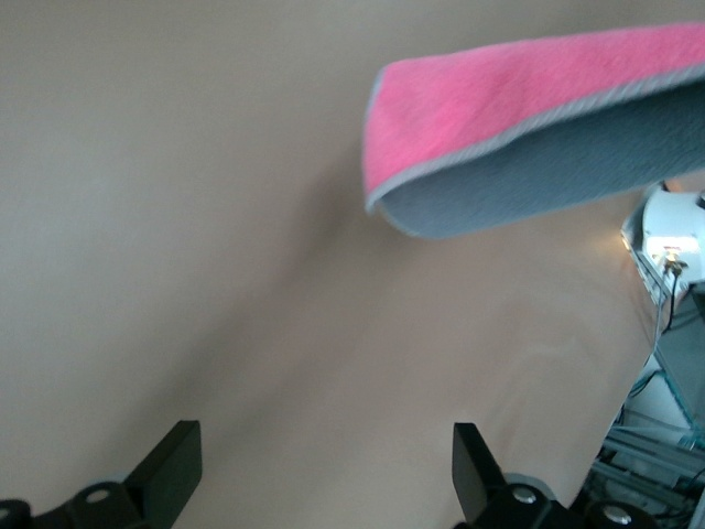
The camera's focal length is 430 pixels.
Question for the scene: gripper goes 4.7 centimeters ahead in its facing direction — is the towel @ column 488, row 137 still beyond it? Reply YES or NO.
YES.

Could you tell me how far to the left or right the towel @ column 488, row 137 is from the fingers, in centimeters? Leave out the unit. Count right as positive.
9

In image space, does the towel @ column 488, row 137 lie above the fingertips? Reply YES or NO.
YES.

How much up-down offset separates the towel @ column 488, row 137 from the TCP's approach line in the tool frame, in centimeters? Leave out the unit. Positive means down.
-13

